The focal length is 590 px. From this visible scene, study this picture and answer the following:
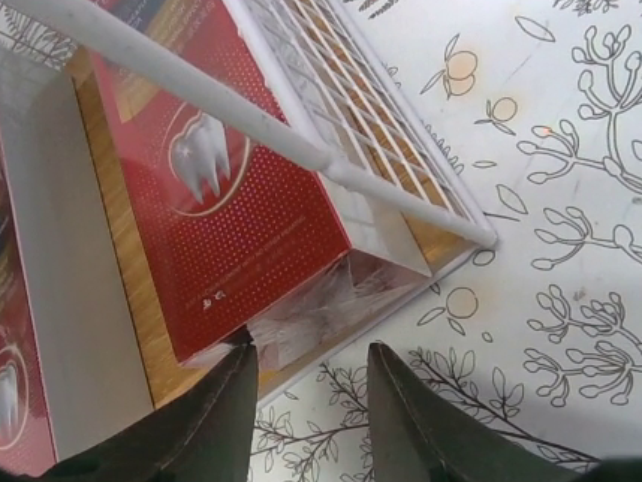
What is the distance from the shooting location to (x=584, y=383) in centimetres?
14.1

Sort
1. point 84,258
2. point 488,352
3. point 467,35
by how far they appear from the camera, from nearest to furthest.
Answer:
point 488,352
point 467,35
point 84,258

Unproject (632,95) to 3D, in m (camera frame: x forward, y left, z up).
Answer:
(0.147, -0.077, 0.036)

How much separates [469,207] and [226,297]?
0.236 ft

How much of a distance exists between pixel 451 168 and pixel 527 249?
0.032 metres

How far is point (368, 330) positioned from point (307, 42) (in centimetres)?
8.2

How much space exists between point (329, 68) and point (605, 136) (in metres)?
0.071

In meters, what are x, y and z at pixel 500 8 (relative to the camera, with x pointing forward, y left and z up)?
(0.172, -0.051, 0.066)

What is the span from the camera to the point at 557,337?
14.7 centimetres

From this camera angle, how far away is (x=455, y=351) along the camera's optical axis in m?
0.161

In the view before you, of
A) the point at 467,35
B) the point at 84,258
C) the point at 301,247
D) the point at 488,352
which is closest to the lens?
the point at 301,247

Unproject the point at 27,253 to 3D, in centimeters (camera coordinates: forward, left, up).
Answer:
(20.0, 10.1, -0.4)

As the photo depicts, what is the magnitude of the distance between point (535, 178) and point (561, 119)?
0.055 ft

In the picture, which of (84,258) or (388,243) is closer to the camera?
(388,243)

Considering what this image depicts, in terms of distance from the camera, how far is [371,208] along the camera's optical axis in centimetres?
14.3

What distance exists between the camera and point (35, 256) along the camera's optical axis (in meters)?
0.201

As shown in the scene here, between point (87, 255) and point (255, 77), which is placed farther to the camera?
point (87, 255)

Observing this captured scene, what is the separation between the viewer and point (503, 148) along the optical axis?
16.4 centimetres

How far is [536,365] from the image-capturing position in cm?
14.9

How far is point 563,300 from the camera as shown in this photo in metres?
0.148

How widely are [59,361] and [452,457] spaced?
0.488ft

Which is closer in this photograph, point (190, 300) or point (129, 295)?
point (190, 300)

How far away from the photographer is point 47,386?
17.8 centimetres
